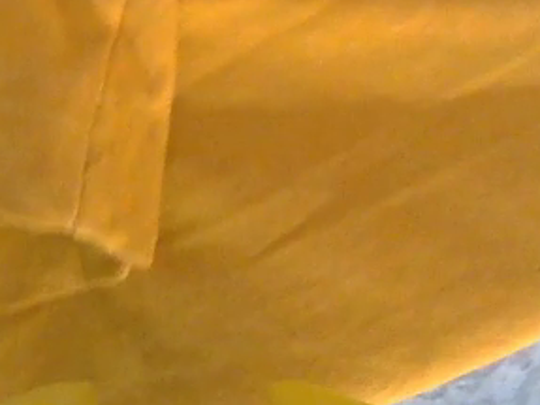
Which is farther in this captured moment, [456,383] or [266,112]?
[456,383]

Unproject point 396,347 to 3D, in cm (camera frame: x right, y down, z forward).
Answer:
(2.1, 2.4, 13.0)

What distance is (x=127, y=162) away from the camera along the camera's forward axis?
11.5cm

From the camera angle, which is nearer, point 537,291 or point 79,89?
point 79,89

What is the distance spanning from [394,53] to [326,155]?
0.02 meters

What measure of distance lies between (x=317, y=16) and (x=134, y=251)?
4.9 cm

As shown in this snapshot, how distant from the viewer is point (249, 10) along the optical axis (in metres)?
0.12

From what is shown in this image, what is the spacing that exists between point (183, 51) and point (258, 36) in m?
0.01

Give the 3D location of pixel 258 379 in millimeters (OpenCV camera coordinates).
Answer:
(-2, 29, 127)

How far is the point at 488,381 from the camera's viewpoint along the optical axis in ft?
0.48

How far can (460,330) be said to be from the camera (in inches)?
5.14

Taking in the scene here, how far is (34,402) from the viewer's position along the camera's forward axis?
0.270 ft

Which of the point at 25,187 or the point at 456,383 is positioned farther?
the point at 456,383

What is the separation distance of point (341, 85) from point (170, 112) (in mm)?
29

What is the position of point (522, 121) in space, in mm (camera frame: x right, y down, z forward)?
(42, -14, 130)

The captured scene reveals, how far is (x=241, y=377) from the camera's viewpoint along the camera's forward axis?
5.00 inches

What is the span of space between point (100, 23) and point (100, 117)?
0.01 metres

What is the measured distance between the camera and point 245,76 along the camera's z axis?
121mm

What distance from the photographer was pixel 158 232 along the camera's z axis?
0.403 feet

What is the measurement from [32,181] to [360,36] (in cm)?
5.8

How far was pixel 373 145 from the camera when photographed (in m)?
0.13
